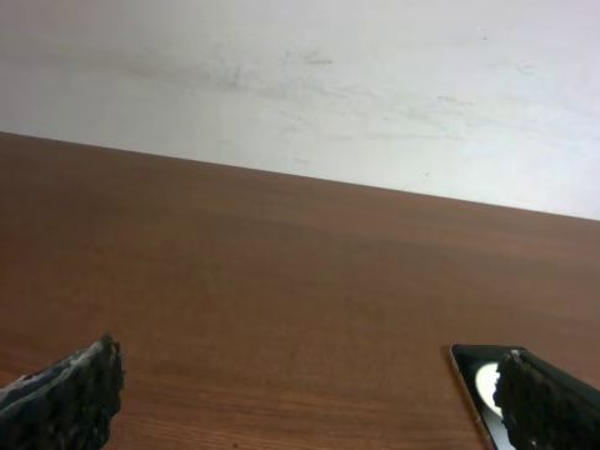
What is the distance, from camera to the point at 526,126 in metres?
0.555

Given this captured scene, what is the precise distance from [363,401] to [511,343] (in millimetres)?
161

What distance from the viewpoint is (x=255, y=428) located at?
26.5cm

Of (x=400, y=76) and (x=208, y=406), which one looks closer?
(x=208, y=406)

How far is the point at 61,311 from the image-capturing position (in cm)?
34.2

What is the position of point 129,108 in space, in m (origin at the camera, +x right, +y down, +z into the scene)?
(-0.256, -0.176, 0.620)

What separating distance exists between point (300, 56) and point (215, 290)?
0.345 metres

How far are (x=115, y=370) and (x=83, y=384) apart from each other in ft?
0.046

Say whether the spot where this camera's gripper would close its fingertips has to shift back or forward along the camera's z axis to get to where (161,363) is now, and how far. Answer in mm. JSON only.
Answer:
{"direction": "forward", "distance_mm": 209}

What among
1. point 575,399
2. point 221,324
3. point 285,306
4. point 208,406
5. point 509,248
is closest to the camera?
point 575,399

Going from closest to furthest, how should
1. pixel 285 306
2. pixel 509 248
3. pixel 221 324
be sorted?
pixel 221 324, pixel 285 306, pixel 509 248

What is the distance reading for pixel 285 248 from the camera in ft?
1.490

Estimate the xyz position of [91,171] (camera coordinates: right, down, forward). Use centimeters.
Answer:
(-28.9, -7.4, 57.5)

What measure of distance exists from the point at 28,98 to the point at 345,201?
20.10 inches

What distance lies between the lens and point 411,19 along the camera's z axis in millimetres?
511

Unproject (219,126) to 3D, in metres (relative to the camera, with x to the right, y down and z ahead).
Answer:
(-0.120, -0.147, 0.614)

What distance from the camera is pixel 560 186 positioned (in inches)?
23.19

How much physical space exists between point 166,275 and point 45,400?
334 mm

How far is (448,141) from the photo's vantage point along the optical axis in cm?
57.9

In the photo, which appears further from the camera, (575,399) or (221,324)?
(221,324)

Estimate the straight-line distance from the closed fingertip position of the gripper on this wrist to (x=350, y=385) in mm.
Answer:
225

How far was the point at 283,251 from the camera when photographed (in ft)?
1.471

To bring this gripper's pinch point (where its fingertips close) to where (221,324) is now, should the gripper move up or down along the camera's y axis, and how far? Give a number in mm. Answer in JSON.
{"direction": "down", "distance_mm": 50}

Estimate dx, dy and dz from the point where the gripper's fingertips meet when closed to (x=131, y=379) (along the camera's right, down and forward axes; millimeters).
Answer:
(-122, 75, 195)

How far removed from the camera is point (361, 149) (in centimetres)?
60.2

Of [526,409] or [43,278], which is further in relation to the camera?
[43,278]

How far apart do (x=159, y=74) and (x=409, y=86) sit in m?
0.354
